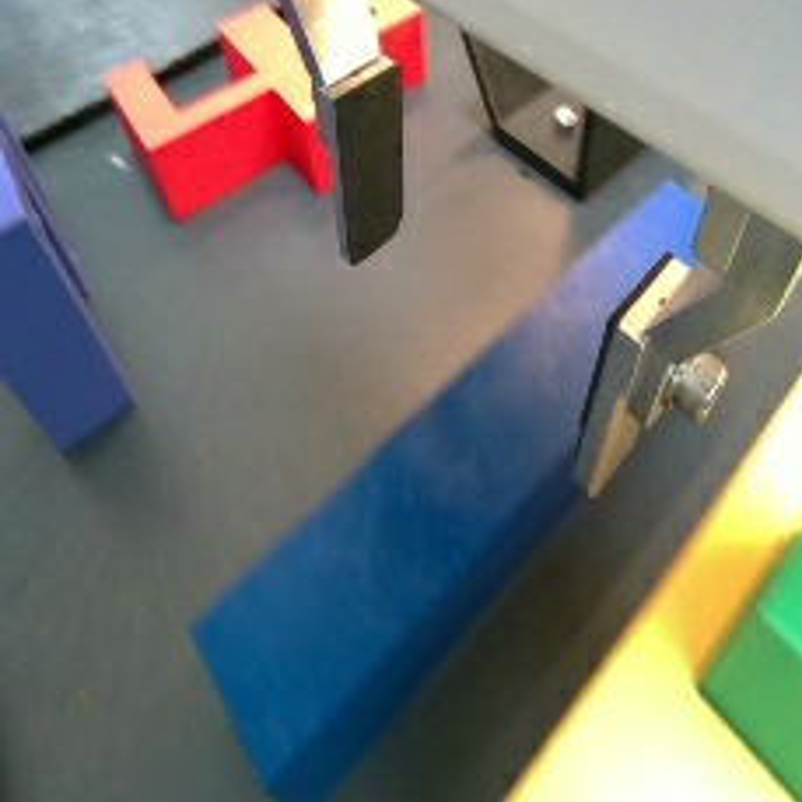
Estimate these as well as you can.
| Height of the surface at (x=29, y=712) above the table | 0 centimetres |
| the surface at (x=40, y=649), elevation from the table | 0 centimetres |
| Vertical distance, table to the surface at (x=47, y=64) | 2 centimetres |
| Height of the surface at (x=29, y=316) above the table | 4 centimetres |
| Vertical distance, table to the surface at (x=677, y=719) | 5 centimetres |
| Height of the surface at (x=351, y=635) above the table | 4 centimetres |
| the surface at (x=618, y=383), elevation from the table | 7 centimetres |
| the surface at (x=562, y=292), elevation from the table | 4 centimetres |
